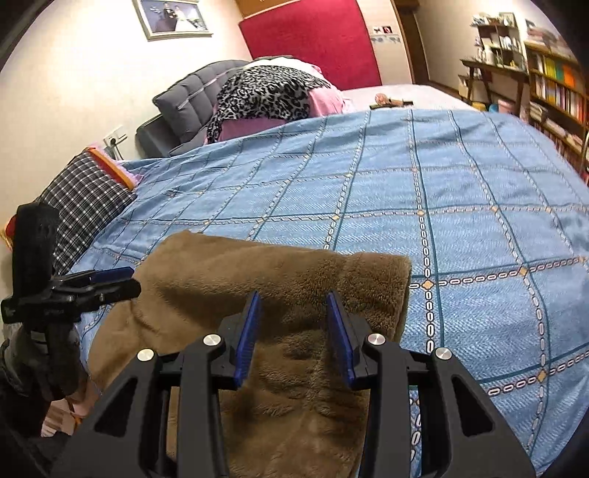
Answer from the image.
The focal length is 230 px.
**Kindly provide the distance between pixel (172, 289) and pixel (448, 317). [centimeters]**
25.9 cm

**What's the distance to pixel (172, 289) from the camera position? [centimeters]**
18.6 cm

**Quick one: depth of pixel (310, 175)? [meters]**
0.455 m

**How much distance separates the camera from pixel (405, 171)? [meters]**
0.363 m

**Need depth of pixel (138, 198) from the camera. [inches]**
28.9 in

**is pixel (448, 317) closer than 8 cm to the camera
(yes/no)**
no

